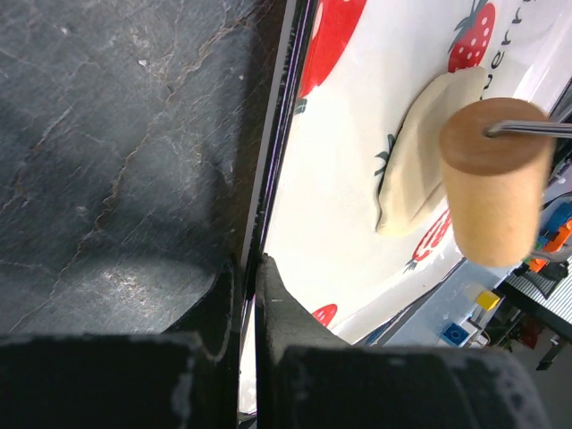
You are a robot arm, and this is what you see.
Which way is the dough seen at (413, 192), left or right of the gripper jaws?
right
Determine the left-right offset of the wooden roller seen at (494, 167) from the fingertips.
right by 9.5 centimetres
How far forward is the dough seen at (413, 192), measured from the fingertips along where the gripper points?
6.2 centimetres
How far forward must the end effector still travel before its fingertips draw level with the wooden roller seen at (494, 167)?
2.8 centimetres
